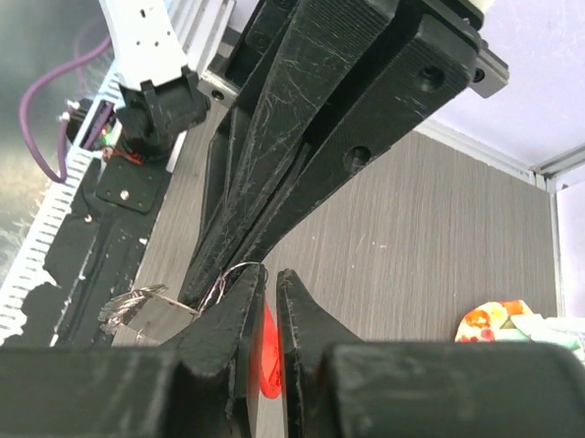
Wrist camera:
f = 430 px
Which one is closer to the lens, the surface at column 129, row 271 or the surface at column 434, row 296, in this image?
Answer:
the surface at column 129, row 271
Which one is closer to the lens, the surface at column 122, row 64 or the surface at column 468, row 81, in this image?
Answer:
the surface at column 468, row 81
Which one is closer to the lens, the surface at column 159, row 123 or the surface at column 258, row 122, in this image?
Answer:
the surface at column 258, row 122
